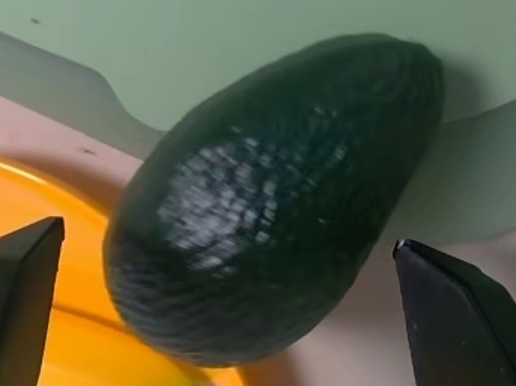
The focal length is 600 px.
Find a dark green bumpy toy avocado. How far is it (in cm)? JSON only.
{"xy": [280, 196], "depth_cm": 12.0}
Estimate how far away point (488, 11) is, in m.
0.128
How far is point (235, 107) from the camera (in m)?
0.121
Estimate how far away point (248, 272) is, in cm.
12.5
